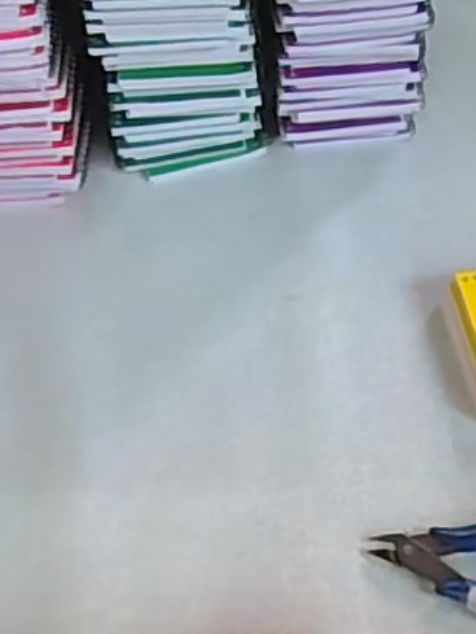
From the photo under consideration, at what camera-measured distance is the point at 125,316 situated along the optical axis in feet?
1.709

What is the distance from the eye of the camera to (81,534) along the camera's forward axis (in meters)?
0.446

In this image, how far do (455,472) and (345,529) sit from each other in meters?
0.064

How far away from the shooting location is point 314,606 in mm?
418

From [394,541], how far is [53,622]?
0.529 feet

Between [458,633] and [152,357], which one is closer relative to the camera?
[458,633]

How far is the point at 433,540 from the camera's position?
0.426 metres

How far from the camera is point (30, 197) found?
0.563m

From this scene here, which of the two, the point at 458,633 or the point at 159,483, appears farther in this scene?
the point at 159,483

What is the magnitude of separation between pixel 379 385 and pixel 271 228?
0.127m

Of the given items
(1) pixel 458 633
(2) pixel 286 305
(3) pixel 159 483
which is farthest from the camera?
(2) pixel 286 305

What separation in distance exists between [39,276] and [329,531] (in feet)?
0.767

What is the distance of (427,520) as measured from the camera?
1.424ft

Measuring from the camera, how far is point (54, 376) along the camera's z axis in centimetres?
50.1

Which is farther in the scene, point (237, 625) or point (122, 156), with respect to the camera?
point (122, 156)

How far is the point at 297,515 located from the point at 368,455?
48 mm

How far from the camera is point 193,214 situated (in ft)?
1.832

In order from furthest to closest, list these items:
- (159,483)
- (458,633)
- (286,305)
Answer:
(286,305), (159,483), (458,633)

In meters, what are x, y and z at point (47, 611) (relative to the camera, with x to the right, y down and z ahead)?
(-0.087, 0.133, 0.422)

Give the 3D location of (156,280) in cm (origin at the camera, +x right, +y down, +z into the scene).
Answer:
(-4.9, -2.3, 53.4)

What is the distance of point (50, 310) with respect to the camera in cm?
52.5

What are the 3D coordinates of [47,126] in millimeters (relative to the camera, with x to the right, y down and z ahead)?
(-113, -114, 517)

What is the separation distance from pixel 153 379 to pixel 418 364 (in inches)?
5.80
